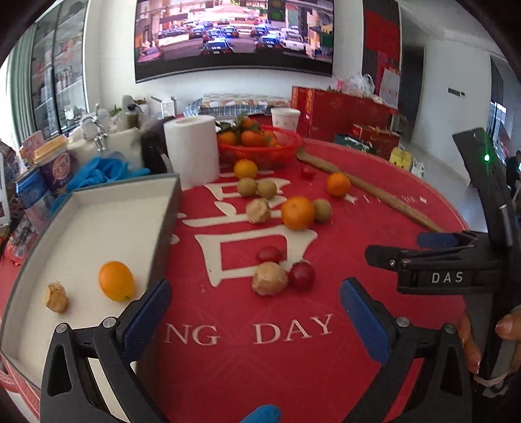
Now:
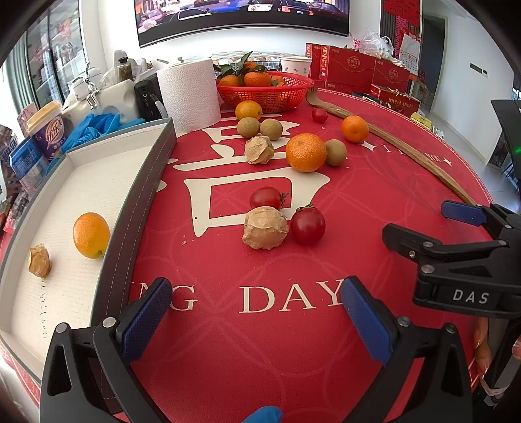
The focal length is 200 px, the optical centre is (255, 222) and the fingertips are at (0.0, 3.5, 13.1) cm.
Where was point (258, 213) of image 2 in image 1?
[265, 269]
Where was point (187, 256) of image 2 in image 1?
[206, 302]
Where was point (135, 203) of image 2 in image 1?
[156, 255]
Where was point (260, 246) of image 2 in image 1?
[266, 293]
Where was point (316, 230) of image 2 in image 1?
[309, 280]
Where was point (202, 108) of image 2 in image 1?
[205, 165]
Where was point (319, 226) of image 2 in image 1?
[311, 276]
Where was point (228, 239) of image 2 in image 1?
[239, 288]
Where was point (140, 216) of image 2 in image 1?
[161, 267]
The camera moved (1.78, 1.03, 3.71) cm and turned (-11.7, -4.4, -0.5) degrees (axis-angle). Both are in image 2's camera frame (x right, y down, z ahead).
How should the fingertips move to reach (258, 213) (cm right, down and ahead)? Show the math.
Same point in image 1: (265, 269)
Lens distortion: small
Corrected for the turn = (265, 269) rotated by (11.7, 4.4, 0.5) degrees = (280, 228)
Shift in x = 280 - 258 = 22 px
Pixels from centre = 280 - 255 = 25 px
Depth = (focal length × move right - pixels from centre × move ahead) / shift = (200 × 1.78 - 25 × 3.71) / 22 = (356 - 92.75) / 22 = 263.25 / 22 = 12.0 cm
Right of the camera = (x - centre x) × depth / focal length = (258 - 255) × 12.0 / 200 = 0.2 cm
Down from the camera = (y - centre y) × depth / focal length = (213 - 222) × 12.0 / 200 = -0.5 cm
From the fingertips = (right, down, depth) - fingertips = (0.2, -0.5, 12.0) - (0.0, 3.5, 13.1) = (0.2, -4.0, -1.1) cm
If I closed now, would that point be between the fingertips? no
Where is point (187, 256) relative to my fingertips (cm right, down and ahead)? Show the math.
Same point in image 1: (206, 302)
Lens distortion: small
Corrected for the turn = (206, 302) rotated by (11.7, 4.4, 0.5) degrees = (224, 256)
Shift in x = 224 - 187 = 37 px
Pixels from centre = 224 - 255 = -31 px
Depth = (focal length × move right - pixels from centre × move ahead) / shift = (200 × 1.78 - (-31) × 3.71) / 37 = (356 - (-115.01)) / 37 = 471.01 / 37 = 12.7 cm
Right of the camera ≈ -4.5 cm
Down from the camera ≈ 2.3 cm
From the fingertips = (right, down, depth) - fingertips = (-4.5, 2.3, 12.7) - (0.0, 3.5, 13.1) = (-4.5, -1.2, -0.4) cm
If I closed now, would that point be between the fingertips? maybe
